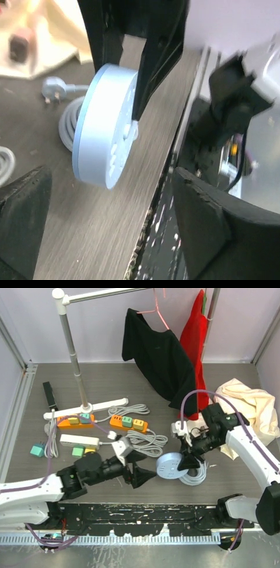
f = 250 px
Is the gripper to the left of the cream cloth at 26,40 in the image?
1) Yes 2) No
Answer:
2)
what's the forward distance to the cream cloth at 26,40 from the fingertips along the approach axis
1) 0.21 metres 2) 0.42 metres 3) 0.30 metres
Answer:
3)
how far ahead of the gripper tips is the white plug at 54,87 along its axis
1) 0.51 metres 2) 0.24 metres
Answer:
2)
Right or left: which way to slide the gripper toward the white plug at 54,87?
1) right 2) left
Answer:
2)
